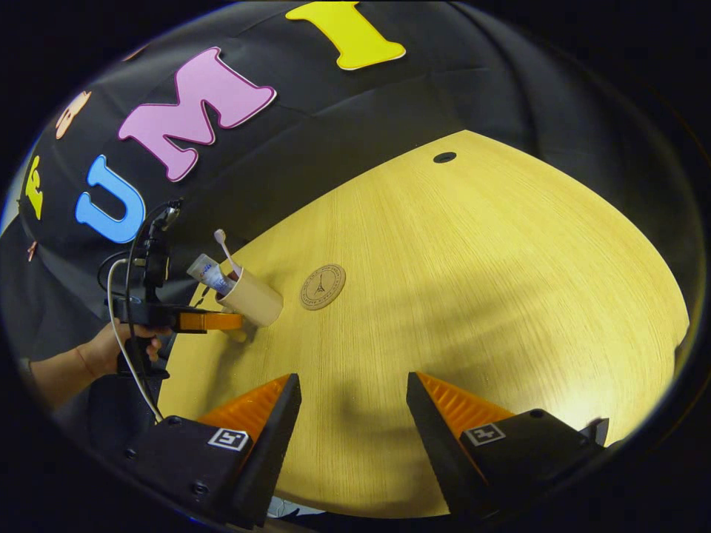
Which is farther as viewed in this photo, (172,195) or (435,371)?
(172,195)

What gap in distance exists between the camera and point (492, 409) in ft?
0.281

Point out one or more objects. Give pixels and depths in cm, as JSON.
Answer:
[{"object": "cup", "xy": [250, 300], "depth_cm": 34.9}, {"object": "desktop", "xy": [474, 297], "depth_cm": 22.3}, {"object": "coaster", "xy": [323, 286], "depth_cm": 37.1}]

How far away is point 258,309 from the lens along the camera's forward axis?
1.187 ft

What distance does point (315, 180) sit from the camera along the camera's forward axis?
59.3 cm

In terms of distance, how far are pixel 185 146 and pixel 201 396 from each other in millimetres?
658

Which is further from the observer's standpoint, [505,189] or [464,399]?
[505,189]

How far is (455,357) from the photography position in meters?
0.192

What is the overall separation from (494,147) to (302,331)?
1.762 ft

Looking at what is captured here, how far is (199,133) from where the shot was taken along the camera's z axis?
0.384 meters

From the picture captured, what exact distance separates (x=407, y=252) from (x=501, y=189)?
18.8 cm

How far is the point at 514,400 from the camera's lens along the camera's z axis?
13.1cm

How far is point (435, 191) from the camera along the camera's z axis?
38.4cm

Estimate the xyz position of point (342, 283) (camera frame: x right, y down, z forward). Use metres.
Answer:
(-0.019, 0.029, 0.351)

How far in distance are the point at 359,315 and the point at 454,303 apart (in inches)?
4.70

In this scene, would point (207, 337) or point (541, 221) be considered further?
point (207, 337)

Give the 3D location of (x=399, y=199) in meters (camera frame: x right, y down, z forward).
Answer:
(0.083, -0.142, 0.426)

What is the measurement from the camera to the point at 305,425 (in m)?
0.214
